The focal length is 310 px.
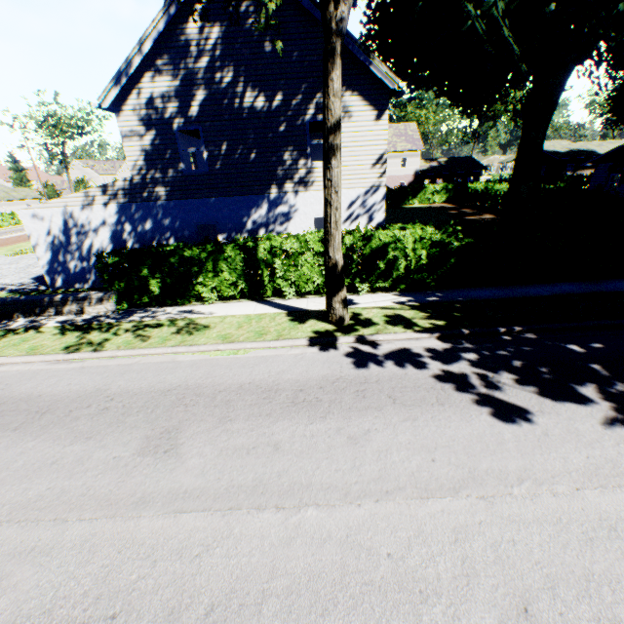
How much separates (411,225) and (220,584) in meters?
10.6

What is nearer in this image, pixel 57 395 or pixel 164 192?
pixel 57 395

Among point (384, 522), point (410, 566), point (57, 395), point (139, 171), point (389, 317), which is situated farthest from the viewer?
point (139, 171)

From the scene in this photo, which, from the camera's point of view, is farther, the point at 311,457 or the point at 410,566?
the point at 311,457

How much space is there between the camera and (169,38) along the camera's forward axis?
10781 millimetres

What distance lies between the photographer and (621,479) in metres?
4.26

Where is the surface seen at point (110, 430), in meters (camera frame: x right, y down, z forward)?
(-3.69, 2.17, 5.71)

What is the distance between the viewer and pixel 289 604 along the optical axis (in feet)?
10.6

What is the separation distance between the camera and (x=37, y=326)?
10219 millimetres

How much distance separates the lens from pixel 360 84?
11398 mm

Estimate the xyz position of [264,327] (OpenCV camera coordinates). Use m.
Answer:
(-1.38, 0.44, 9.12)

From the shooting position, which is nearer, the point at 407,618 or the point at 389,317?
the point at 407,618

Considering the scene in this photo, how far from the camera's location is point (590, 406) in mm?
5570

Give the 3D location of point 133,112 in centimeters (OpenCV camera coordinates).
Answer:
(-666, -742, 1162)

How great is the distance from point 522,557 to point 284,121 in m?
13.4

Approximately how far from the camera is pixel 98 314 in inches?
428

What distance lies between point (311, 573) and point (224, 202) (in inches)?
495

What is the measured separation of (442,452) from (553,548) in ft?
5.12

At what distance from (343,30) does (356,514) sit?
8.83 m

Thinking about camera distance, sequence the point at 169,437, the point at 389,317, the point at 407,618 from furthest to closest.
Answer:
the point at 389,317 > the point at 169,437 > the point at 407,618

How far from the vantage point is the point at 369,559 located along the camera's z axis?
356cm

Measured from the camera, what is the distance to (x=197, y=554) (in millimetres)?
3715

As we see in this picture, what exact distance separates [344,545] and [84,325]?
10262 mm
